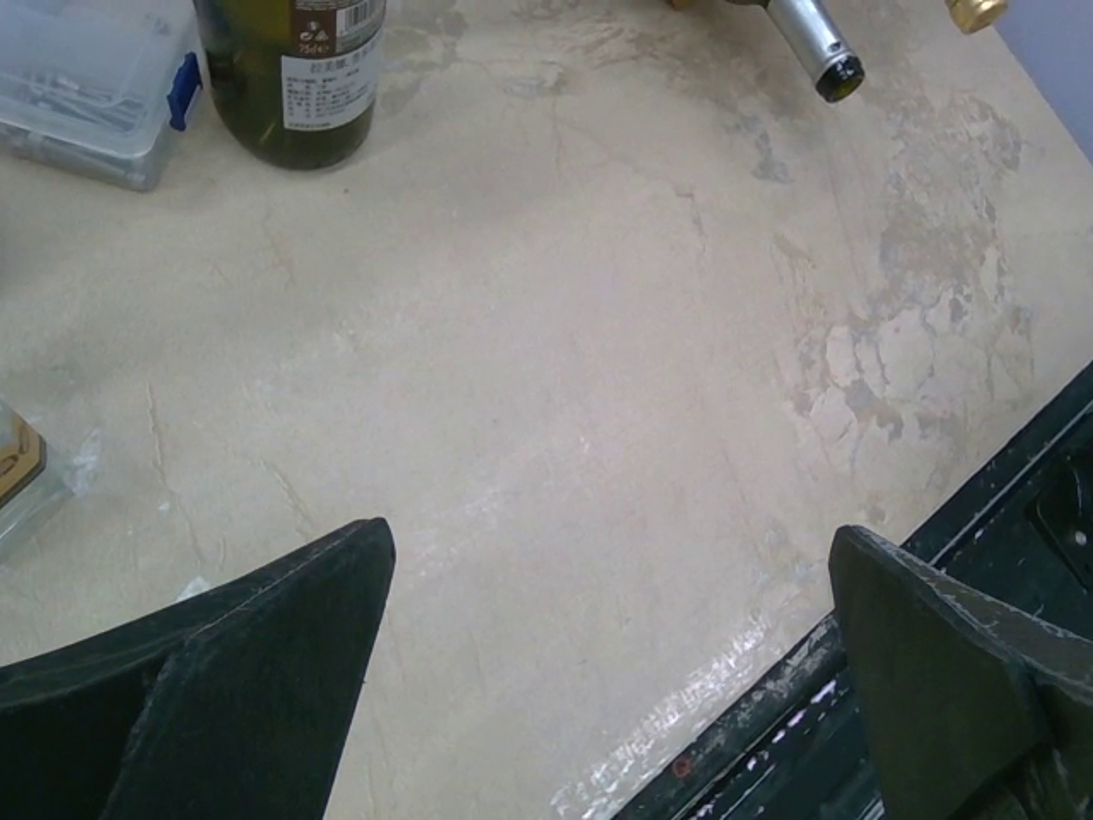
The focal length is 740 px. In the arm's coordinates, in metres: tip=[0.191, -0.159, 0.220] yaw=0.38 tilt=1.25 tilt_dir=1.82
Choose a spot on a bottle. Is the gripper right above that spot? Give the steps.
Bottle: pixel (292, 50)
Going straight down, the gripper lands at: (451, 629)
Offset right in the image ≈ -0.099 m
Offset up in the image ≈ 0.212 m
Image right, in the arm's axes = (cos(yaw), sin(yaw)) = (cos(0.38), sin(0.38)) = (0.929, 0.371)
Image up, in the arm's axes = (-sin(yaw), cos(yaw)) = (-0.371, 0.929)
Move = offset right × image right + offset up × image up = -0.099 × (0.929, 0.371) + 0.212 × (-0.371, 0.929) = (-0.171, 0.160) m
Target = tip + move = (0.191, -0.159) + (-0.171, 0.160) = (0.020, 0.001) m
Distance to move = √((-0.171)² + 0.160²) = 0.234 m
Lined up (within 0.02 m)? 0.234 ≥ 0.02, so no
